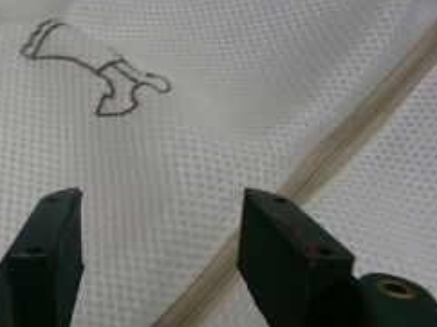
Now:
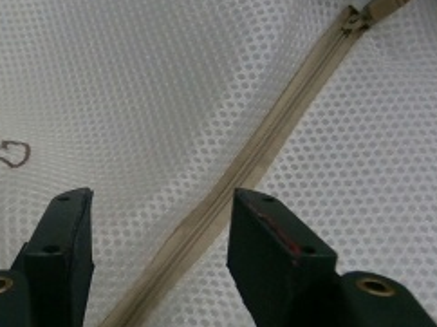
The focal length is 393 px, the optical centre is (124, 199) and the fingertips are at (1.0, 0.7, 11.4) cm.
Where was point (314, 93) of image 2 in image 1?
[435, 60]
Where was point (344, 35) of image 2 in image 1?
out of view
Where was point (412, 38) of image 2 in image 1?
out of view
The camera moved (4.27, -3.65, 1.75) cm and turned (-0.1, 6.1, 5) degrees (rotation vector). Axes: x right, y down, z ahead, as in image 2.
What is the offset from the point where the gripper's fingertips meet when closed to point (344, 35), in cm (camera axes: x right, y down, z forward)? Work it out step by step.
Same point in image 1: out of view, so can't triangulate
Depth ≈ 18.3 cm
Right of the camera = (x − centre x) × depth ÷ focal length = (344 − 124) × 18.3 ÷ 393 = 10.2 cm
Down from the camera = (y − centre y) × depth ÷ focal length = (35 − 199) × 18.3 ÷ 393 = -7.6 cm
Offset = (right, down, depth) − fingertips = (10.2, -7.6, 18.3) − (1.0, 0.7, 11.4) = (9.2, -8.3, 6.9) cm
If I closed now, would that point be between the fingertips? no
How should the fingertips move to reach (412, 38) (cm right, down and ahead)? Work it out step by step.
Same point in image 1: out of view, so can't triangulate
Depth ≈ 18.1 cm
Right of the camera ≈ 13.4 cm
Down from the camera ≈ -7.5 cm
Offset = (right, down, depth) − fingertips = (13.4, -7.5, 18.1) − (1.0, 0.7, 11.4) = (12.4, -8.2, 6.7) cm
If I closed now, would that point be between the fingertips? no
